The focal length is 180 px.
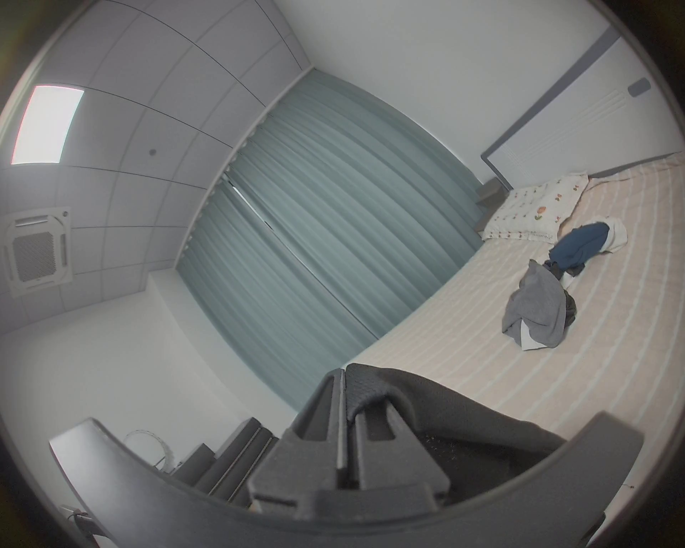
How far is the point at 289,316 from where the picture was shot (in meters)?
1.87

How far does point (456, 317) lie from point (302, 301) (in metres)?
1.39

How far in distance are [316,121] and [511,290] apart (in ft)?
6.79

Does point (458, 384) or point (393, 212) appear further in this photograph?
point (393, 212)

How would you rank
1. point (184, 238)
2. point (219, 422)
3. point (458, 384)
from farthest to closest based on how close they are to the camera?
point (184, 238), point (219, 422), point (458, 384)

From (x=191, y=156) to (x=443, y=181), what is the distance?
2.46m

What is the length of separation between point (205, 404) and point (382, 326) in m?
2.29

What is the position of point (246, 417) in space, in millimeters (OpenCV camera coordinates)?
(-1169, 1752, 1753)

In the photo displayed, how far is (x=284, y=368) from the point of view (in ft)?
6.62

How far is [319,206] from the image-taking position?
64.30 inches

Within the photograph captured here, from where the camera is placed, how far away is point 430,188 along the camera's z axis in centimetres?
139.9

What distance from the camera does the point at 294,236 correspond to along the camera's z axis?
1730 millimetres

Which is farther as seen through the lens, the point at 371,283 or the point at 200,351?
the point at 200,351

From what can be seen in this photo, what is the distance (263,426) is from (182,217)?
2772 mm

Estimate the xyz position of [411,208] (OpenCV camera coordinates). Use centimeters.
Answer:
(59.2, -55.2, 145.9)

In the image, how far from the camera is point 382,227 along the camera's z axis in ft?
5.04

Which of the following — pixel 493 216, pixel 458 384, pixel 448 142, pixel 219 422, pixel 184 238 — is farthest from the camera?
pixel 184 238

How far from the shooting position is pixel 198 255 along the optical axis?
210.1cm

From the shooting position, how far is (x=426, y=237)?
1.46 meters

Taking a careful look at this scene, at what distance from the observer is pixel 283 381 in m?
2.06

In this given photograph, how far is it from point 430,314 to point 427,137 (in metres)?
1.50

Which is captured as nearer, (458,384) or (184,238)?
(458,384)

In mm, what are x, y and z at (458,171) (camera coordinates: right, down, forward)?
(1037, -915, 1340)
